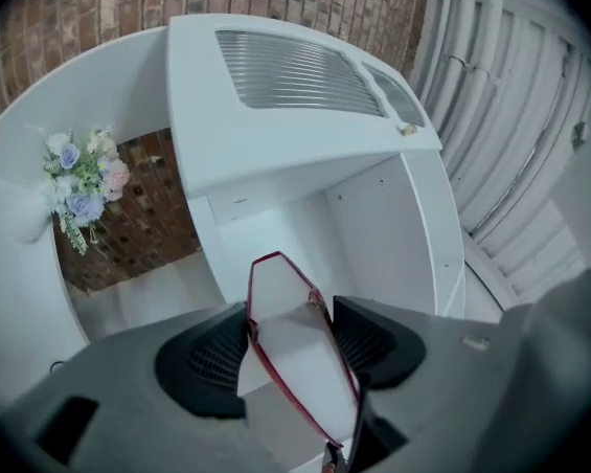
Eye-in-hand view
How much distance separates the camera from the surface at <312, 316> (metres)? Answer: Estimated at 0.087 metres.
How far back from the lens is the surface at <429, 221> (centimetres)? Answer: It's roughly 46.8 centimetres from the lens.
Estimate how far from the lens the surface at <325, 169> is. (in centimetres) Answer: Close to 17.5 centimetres.
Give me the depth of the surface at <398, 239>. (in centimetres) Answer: I'd say 30.4 centimetres.
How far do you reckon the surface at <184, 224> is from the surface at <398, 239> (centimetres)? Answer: Roughly 78.4 centimetres.
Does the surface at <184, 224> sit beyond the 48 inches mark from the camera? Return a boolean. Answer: False
